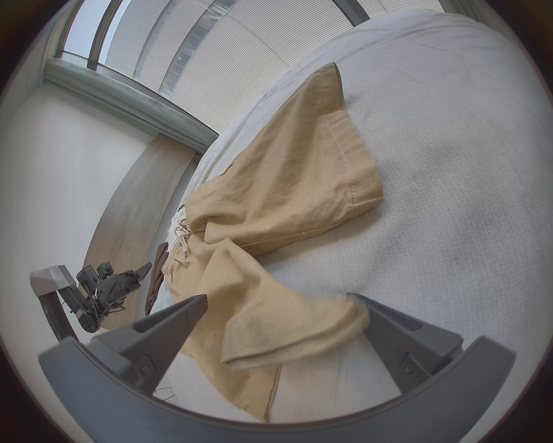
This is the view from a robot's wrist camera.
Checking: how far is the spot at pixel (189, 251) from my camera right now (mm)? Leave out the unit. Answer: 337
Say the depth of the spot at pixel (188, 148). [mm] Leave out the unit. Answer: 1163
What's the 3D distance the spot at pixel (188, 148) to the spot at pixel (409, 216) (mm)? Leave out the unit. Answer: 1554
